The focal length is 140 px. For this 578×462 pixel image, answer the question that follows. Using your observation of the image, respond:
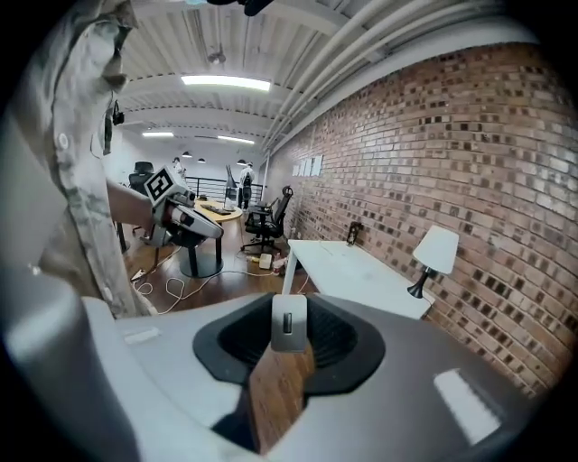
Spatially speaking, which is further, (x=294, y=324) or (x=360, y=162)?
(x=360, y=162)

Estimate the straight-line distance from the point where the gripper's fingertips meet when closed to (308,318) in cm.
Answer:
3.0

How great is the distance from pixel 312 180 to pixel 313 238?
34.16 inches

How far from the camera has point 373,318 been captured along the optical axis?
6.1cm

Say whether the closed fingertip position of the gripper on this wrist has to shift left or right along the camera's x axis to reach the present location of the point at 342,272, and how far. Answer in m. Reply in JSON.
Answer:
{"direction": "right", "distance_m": 0.272}

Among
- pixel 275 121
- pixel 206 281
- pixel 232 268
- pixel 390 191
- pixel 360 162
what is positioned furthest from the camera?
pixel 275 121

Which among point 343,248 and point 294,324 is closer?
point 294,324

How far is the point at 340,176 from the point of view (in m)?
1.366

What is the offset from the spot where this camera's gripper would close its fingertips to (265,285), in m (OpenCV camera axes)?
(-0.289, 0.594, 1.358)

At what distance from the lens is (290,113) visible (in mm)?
2327

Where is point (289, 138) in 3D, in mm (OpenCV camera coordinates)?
(-51, -2496, 3387)

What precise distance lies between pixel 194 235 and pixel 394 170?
1139 millimetres

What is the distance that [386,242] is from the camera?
0.830 metres

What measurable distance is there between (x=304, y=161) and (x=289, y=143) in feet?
5.308

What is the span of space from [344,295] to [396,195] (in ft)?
2.468

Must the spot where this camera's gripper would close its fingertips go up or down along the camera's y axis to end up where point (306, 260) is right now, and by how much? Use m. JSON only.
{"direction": "down", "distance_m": 0.118}

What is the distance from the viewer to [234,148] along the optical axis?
434.9 centimetres

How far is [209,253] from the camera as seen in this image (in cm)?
178.7

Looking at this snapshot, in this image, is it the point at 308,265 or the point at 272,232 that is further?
the point at 272,232

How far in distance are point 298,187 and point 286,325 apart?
252.4cm

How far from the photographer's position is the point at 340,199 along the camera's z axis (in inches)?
53.09

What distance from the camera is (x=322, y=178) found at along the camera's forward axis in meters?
1.697

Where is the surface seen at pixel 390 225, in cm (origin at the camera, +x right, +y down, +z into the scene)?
(67.6, -2.3, 81.2)

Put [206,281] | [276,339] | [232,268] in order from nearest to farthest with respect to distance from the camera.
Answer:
[276,339], [206,281], [232,268]

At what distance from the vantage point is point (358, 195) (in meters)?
1.117

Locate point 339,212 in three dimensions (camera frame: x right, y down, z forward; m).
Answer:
(0.489, -0.164, 1.347)

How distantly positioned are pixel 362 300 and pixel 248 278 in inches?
52.53
